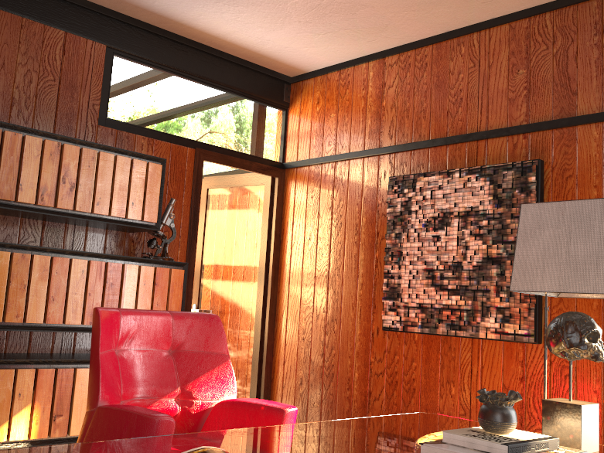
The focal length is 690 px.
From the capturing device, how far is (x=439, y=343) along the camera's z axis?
3.63m

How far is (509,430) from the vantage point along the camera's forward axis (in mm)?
1831

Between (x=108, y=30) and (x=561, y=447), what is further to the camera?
(x=108, y=30)

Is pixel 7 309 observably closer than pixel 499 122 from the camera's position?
Yes

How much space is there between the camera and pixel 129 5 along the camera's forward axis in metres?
3.71

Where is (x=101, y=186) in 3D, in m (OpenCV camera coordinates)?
(-0.99, -0.20, 3.37)

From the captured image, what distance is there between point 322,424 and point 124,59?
8.31 ft

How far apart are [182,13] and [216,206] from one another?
1.57m

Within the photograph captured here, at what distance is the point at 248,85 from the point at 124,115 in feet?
3.13

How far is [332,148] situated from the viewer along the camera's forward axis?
4377mm

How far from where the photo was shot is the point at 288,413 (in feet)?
7.84

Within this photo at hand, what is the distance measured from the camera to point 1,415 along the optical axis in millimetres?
2992

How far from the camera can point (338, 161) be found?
170 inches

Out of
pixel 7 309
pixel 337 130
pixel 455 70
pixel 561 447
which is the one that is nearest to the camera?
pixel 561 447

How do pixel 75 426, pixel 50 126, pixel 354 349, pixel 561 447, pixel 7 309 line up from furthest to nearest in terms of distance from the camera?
pixel 354 349 > pixel 50 126 > pixel 75 426 > pixel 7 309 > pixel 561 447

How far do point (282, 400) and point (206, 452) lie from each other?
9.85 feet

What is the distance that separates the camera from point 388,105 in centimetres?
408

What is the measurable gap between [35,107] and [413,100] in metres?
2.07

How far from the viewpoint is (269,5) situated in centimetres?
361

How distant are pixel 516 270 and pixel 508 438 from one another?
1.80ft

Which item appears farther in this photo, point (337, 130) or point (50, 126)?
point (337, 130)

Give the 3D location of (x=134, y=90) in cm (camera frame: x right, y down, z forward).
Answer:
(-96, -78, 391)

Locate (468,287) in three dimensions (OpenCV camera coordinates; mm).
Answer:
(836, 305, 3484)
